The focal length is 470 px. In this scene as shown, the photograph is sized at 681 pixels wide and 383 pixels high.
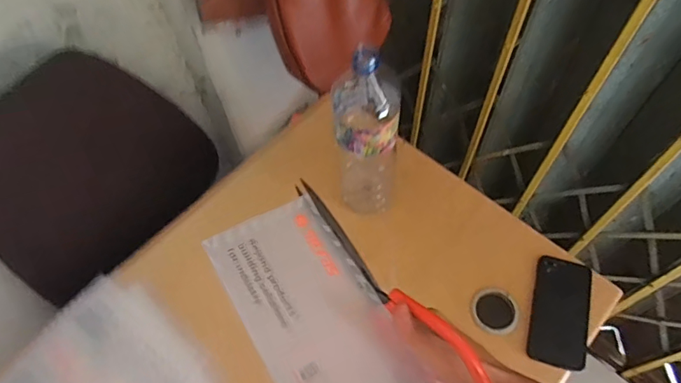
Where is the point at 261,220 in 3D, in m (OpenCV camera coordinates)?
(-0.059, 0.022, 0.354)

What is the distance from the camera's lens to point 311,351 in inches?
12.94

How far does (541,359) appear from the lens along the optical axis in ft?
2.116

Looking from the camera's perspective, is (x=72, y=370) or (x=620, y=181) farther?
(x=620, y=181)

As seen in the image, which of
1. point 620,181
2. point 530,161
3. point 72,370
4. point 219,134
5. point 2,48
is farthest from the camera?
point 219,134

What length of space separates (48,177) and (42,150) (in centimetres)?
4.6

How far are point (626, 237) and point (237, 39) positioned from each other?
93.0 cm

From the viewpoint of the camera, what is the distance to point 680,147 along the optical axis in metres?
0.750

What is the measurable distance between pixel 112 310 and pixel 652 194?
952 mm

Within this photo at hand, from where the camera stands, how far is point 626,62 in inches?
29.99

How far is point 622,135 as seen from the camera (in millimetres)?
857

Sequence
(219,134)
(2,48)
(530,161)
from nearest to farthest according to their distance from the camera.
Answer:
(2,48), (530,161), (219,134)

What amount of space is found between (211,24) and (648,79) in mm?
781

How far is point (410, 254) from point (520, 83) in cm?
45.5

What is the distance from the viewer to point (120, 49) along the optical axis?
934mm

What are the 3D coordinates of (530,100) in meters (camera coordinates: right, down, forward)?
(0.388, -0.187, 0.963)

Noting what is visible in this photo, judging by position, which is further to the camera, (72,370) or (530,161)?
(530,161)

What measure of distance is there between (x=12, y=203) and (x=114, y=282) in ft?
0.694

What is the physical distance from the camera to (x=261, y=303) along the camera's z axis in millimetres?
320

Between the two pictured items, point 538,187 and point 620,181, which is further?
point 538,187

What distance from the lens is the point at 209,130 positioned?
1.239 m

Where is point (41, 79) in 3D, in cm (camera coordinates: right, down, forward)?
(-47.3, -17.8, 74.6)

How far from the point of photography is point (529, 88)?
944 millimetres
